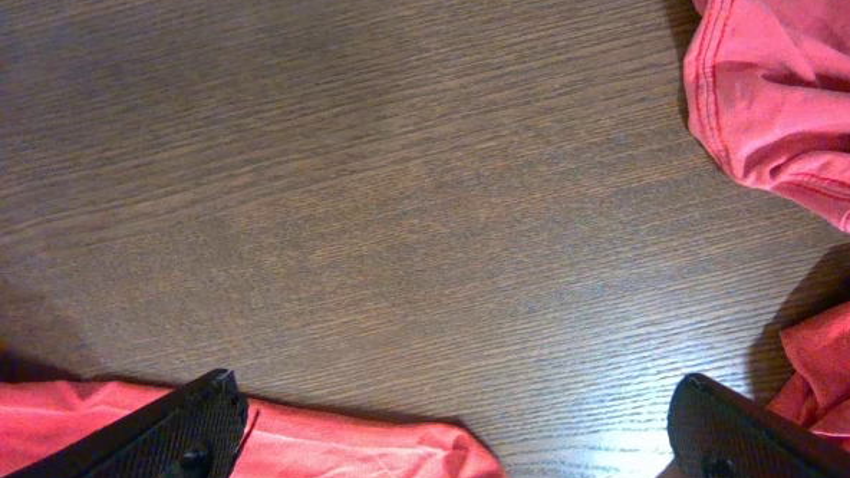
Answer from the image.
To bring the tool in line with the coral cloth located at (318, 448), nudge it left.
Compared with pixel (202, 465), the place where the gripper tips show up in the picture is higher.
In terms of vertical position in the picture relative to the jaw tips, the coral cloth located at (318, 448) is further down.
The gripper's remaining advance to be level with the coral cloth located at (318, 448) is 9 centimetres.
